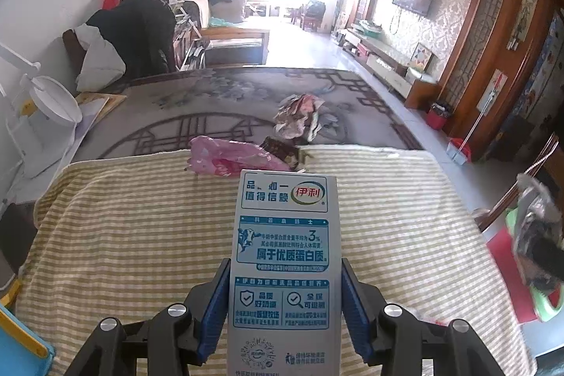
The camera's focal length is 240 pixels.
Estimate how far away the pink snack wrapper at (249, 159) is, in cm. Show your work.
Physical size ≈ 12.6 cm
Edges: (190, 153), (287, 164)
Apparent size = √((287 - 190)² + (164 - 153)²) = 98 px
Depth = focal length × physical size / apparent size = 240 × 12.6 / 98 = 30.9 cm
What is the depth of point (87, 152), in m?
0.32
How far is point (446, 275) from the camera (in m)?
0.27
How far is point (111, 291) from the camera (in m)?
0.20
